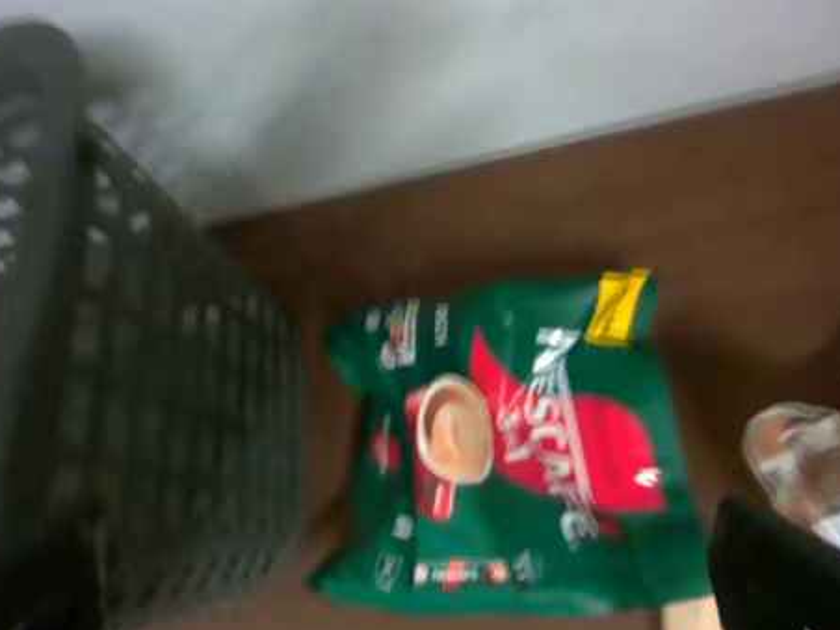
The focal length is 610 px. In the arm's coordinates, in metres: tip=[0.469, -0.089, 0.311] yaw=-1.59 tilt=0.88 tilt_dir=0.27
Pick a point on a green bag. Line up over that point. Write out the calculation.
Green bag: at (525, 515)
Spot straight below the gripper: (576, 547)
Gap right in the picture ≈ -0.024 m
Gap up in the picture ≈ 0.017 m
Picture right, in the arm's axes = (cos(yaw), sin(yaw)) = (cos(-1.59), sin(-1.59)) = (-0.019, -1.000)
Picture up, in the arm's axes = (-sin(yaw), cos(yaw)) = (1.000, -0.019)
Move = gap right × picture right + gap up × picture up = -0.024 × (-0.019, -1.000) + 0.017 × (1.000, -0.019) = (0.017, 0.024) m
New position = tip + move = (0.469, -0.089) + (0.017, 0.024) = (0.486, -0.065) m
Length of the move = √(0.017² + 0.024²) = 0.029 m
Lined up to begin with (within 0.02 m)? 0.029 ≥ 0.02, so no
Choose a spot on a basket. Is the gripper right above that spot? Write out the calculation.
Basket: at (62, 350)
Spot straight below the gripper: (576, 547)
Gap right in the picture ≈ -0.164 m
Gap up in the picture ≈ 0.067 m
Picture right, in the arm's axes = (cos(yaw), sin(yaw)) = (cos(-1.59), sin(-1.59)) = (-0.019, -1.000)
Picture up, in the arm's axes = (-sin(yaw), cos(yaw)) = (1.000, -0.019)
Move = gap right × picture right + gap up × picture up = -0.164 × (-0.019, -1.000) + 0.067 × (1.000, -0.019) = (0.070, 0.163) m
New position = tip + move = (0.469, -0.089) + (0.070, 0.163) = (0.539, 0.074) m
Length of the move = √(0.070² + 0.163²) = 0.177 m
Lined up (within 0.02 m)? 0.177 ≥ 0.02, so no
